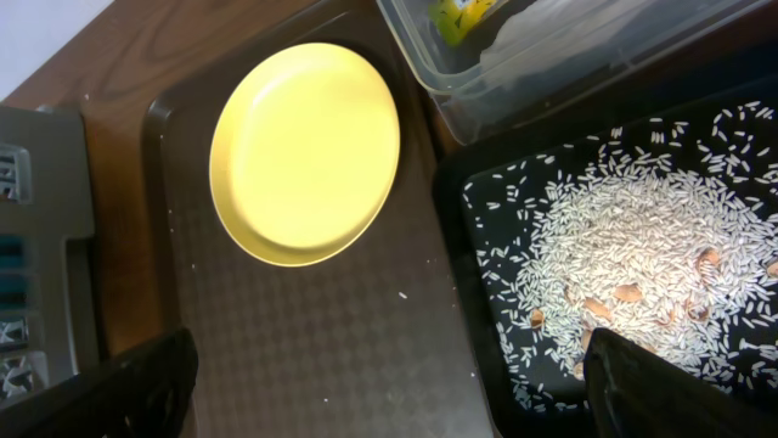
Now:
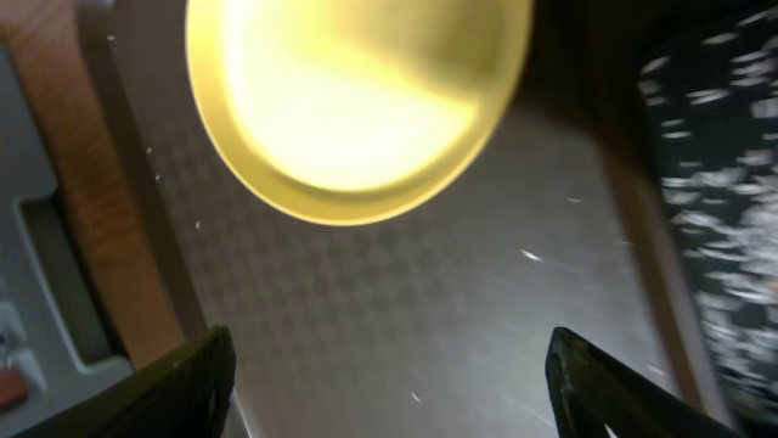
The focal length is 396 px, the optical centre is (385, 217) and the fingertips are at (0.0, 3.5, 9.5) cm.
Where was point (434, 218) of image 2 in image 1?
[348, 270]
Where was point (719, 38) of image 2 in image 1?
[499, 175]
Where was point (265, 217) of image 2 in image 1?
[242, 264]
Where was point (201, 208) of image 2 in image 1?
[198, 255]
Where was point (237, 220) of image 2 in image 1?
[222, 265]
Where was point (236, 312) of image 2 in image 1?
[208, 333]
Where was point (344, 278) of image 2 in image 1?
[288, 306]
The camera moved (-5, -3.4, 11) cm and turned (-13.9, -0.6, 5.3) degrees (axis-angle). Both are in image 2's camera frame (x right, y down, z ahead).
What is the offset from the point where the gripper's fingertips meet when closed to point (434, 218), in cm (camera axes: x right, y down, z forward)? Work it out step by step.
Match in image 1: (348, 270)
Lens distortion: small
Corrected for the turn = (348, 270) rotated by (13.9, 0.6, -5.3) degrees = (353, 177)
Disparity in x = 353 - 434 = -81 px
Pixels from centre = 353 - 385 = -32 px
Depth = (focal length · move right - pixels from centre · move ahead) / disparity = (396 · (-5) - (-32) · 11) / (-81) = (-1980 - (-352)) / (-81) = -1628 / (-81) = 20.1 cm
Right of the camera = (x - centre x) · depth / focal length = (434 - 385) · 20.1 / 396 = 2.5 cm
Down from the camera = (y - centre y) · depth / focal length = (218 - 217) · 20.1 / 396 = 0.1 cm
Offset = (right, down, depth) - fingertips = (2.5, 0.1, 20.1) - (0.0, 3.5, 9.5) = (2.5, -3.4, 10.6) cm
Is that point where the fingertips would close? no
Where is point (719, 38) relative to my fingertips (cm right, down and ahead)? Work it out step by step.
Match in image 1: (499, 175)
Lens distortion: small
Corrected for the turn = (499, 175) rotated by (13.9, 0.6, -5.3) degrees = (501, 61)
Disparity in x = 501 - 719 = -218 px
Pixels from centre = 501 - 385 = 116 px
Depth = (focal length · move right - pixels from centre · move ahead) / disparity = (396 · (-5) - 116 · 11) / (-218) = (-1980 - 1276) / (-218) = -3256 / (-218) = 14.9 cm
Right of the camera ≈ 12.7 cm
Down from the camera ≈ -6.9 cm
Offset = (right, down, depth) - fingertips = (12.7, -6.9, 14.9) - (0.0, 3.5, 9.5) = (12.7, -10.4, 5.4) cm
Is that point where the fingertips would close? no
